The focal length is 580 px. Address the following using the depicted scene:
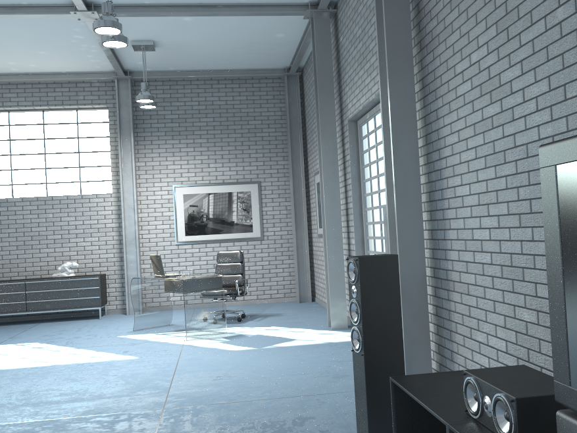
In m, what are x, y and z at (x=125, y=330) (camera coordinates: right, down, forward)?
(-2.21, 1.54, 7.93)

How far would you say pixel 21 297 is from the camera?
906 centimetres

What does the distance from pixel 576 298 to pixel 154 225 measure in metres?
8.83

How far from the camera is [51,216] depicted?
9660mm

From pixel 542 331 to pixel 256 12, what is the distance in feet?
17.8

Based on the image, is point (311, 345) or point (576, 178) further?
point (311, 345)

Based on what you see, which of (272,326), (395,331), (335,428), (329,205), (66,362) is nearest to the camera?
(395,331)

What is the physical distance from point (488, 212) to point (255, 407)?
6.70 ft

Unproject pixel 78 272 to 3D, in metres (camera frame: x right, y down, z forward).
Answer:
(-3.48, 0.93, 9.68)

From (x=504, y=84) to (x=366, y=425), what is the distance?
2006 mm

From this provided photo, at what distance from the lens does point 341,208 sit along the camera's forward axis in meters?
7.50

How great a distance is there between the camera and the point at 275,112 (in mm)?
10173

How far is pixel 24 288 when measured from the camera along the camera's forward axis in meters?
9.07

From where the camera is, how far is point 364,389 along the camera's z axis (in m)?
3.14

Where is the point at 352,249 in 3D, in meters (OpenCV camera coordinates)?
(0.77, 0.39, 7.00)

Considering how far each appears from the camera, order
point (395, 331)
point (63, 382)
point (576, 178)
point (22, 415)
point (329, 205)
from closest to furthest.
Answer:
1. point (576, 178)
2. point (395, 331)
3. point (22, 415)
4. point (63, 382)
5. point (329, 205)

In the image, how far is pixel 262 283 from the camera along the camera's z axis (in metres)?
10.0

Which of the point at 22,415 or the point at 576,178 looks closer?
the point at 576,178

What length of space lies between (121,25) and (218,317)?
354 cm

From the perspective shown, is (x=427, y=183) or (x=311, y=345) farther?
(x=311, y=345)

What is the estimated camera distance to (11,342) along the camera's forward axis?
7422 millimetres

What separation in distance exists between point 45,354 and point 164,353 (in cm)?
144

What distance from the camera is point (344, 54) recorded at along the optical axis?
6917 millimetres
